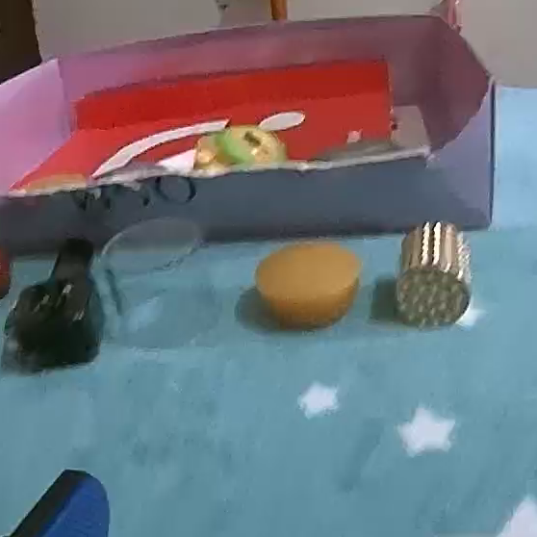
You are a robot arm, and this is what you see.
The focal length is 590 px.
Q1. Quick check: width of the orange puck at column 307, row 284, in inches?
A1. Looks like 1.4 inches.

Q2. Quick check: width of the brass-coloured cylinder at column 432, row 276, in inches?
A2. Looks like 1.0 inches.

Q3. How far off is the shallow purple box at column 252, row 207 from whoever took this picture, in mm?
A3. It's about 243 millimetres away.

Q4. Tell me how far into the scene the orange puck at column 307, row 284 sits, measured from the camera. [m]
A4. 0.198 metres from the camera.

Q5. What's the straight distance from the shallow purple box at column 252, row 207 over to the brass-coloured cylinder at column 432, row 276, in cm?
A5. The distance is about 9.1 centimetres.

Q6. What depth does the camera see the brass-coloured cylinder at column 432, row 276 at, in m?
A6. 0.190 metres.

